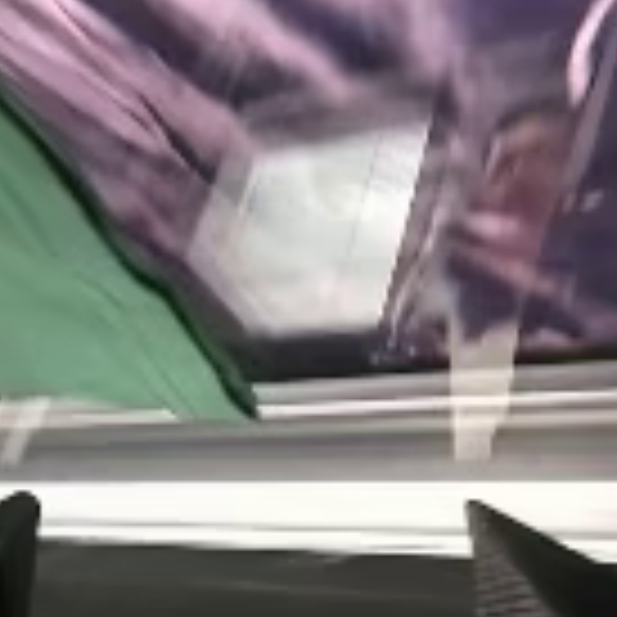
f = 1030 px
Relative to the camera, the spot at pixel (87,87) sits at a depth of 20 centimetres.
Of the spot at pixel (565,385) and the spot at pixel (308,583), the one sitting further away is the spot at pixel (308,583).
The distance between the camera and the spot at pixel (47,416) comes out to 32 centimetres.
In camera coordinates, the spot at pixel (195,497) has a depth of 34 centimetres.
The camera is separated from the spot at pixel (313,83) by 19 centimetres.
